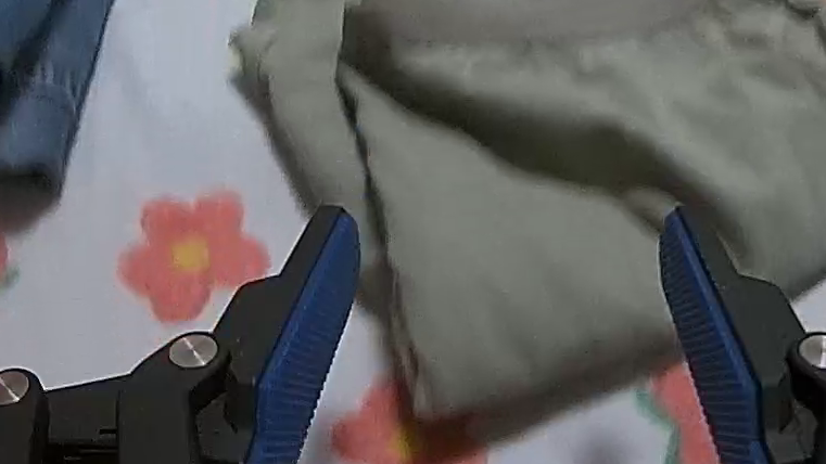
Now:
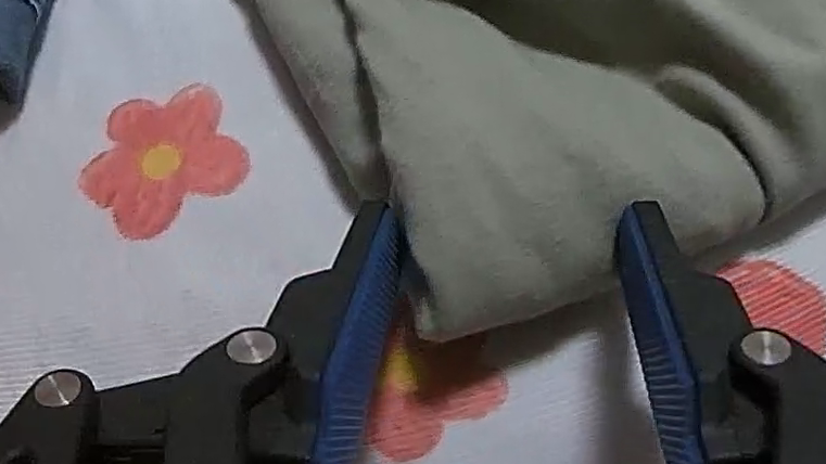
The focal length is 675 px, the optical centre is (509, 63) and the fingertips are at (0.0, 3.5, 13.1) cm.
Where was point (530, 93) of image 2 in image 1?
[515, 212]
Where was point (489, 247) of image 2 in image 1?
[476, 341]
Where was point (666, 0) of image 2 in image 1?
[636, 134]
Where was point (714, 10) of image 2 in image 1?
[680, 140]
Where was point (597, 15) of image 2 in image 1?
[575, 145]
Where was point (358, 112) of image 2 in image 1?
[367, 222]
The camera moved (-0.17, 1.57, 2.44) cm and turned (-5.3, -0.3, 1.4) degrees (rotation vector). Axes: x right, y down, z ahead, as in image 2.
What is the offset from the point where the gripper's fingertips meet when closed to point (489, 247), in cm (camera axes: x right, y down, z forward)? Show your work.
Match in image 1: (476, 341)
Lens distortion: too large to triangulate
Depth ≈ 11.7 cm
Right of the camera = (x - centre x) · depth / focal length = (489 - 509) · 11.7 / 675 = -0.3 cm
Down from the camera = (y - centre y) · depth / focal length = (247 - 63) · 11.7 / 675 = 3.2 cm
Offset = (right, down, depth) - fingertips = (-0.3, 3.2, 11.7) - (0.0, 3.5, 13.1) = (-0.3, -0.3, -1.4) cm
Between the fingers? yes
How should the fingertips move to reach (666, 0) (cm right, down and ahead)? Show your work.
Match in image 1: (636, 134)
Lens distortion: small
Without the rotation = (636, 134) rotated by (5.3, 0.3, -1.4) degrees = (640, 68)
Parallax in y = 68 - 0 = 68 px
Pixels from centre = 68 - 63 = 5 px
Depth = (focal length · move down - pixels from centre · move ahead) / parallax = (675 · 1.57 - 5 · 2.44) / 68 = (1059.75 - 12.2) / 68 = 1047.55 / 68 = 15.4 cm
Right of the camera = (x - centre x) · depth / focal length = (666 - 509) · 15.4 / 675 = 3.6 cm
Down from the camera = (y - centre y) · depth / focal length = (0 - 63) · 15.4 / 675 = -1.4 cm
Offset = (right, down, depth) - fingertips = (3.6, -1.4, 15.4) - (0.0, 3.5, 13.1) = (3.6, -4.9, 2.3) cm
Between the fingers? no
